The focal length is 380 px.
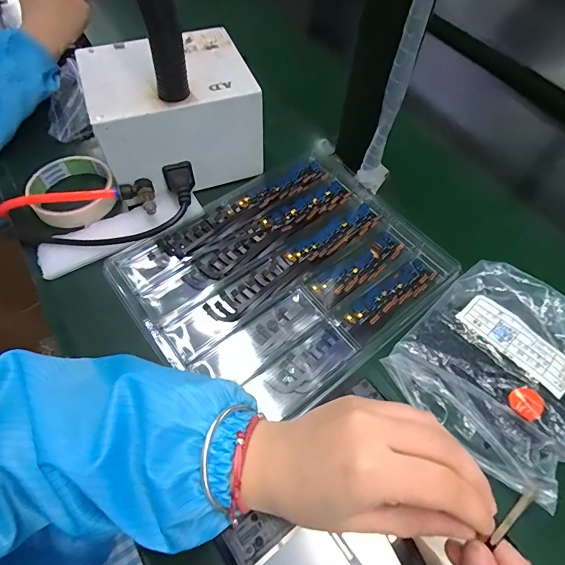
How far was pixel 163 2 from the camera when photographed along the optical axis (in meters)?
0.260

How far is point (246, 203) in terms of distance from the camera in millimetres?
398

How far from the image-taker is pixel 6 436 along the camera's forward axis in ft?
0.766

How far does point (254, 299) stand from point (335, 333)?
7.8cm

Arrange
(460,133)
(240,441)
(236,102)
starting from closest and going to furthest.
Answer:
(240,441)
(236,102)
(460,133)

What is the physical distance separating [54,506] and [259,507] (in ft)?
0.406

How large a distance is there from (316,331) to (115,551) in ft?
1.050

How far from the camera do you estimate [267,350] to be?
0.324m

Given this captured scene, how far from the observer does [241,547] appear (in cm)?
23.5

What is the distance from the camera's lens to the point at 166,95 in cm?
32.6

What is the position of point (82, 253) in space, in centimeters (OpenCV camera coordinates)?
(-19.0, -2.7, 36.1)

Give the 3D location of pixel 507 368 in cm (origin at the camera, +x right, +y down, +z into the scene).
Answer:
(18.7, 7.1, 31.4)

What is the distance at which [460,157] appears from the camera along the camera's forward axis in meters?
0.864

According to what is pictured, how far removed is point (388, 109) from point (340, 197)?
0.096m

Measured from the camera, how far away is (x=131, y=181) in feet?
1.236

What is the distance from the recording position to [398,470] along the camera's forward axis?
0.171 meters

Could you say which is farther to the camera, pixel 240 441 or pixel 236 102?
pixel 236 102

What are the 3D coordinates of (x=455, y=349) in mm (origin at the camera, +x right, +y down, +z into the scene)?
(148, 58, 325)

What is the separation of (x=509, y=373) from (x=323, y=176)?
0.262 meters

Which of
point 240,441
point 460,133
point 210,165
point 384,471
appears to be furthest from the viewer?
point 460,133

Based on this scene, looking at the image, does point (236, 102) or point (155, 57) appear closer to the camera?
point (155, 57)

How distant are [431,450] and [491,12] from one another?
5.034ft

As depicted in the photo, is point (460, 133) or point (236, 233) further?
point (460, 133)
